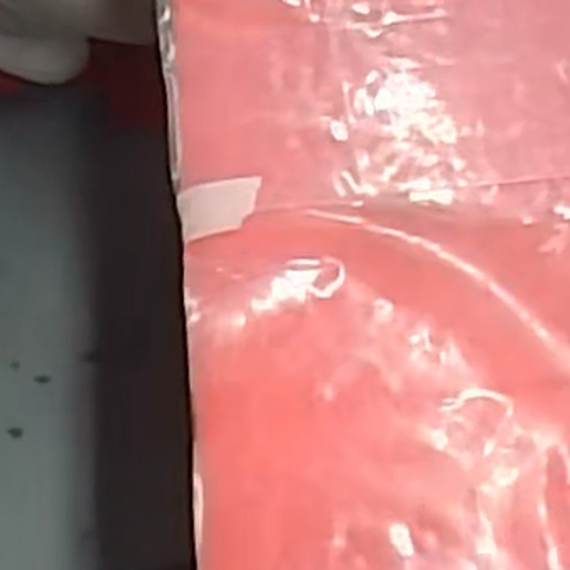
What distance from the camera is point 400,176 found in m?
0.343

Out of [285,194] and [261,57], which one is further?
[261,57]

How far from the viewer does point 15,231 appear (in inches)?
50.80

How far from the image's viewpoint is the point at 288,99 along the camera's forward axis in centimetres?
36.4

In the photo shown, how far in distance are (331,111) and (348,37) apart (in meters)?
0.034

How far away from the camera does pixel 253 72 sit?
0.373m

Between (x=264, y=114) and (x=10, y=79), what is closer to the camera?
(x=264, y=114)

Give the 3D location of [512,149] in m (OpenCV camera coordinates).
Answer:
(0.068, -0.040, 0.348)

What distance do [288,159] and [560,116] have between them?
8.4cm

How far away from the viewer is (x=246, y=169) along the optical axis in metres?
0.349

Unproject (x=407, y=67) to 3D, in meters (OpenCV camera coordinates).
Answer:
(0.038, -0.068, 0.366)

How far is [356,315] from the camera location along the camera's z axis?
0.316m

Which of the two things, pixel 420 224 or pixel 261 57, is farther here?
pixel 261 57

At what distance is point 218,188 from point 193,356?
57 mm

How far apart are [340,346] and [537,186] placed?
7.8cm

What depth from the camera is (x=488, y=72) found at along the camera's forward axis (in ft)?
1.185

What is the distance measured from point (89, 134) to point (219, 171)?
2.946 feet

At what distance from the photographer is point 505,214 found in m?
0.333

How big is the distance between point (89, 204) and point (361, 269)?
0.946 metres

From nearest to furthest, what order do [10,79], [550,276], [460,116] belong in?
[550,276] → [460,116] → [10,79]

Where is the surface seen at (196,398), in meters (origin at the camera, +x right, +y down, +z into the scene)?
(-0.022, 0.029, 0.310)

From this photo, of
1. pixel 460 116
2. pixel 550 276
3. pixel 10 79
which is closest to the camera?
pixel 550 276

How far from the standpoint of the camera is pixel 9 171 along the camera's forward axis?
128.8cm
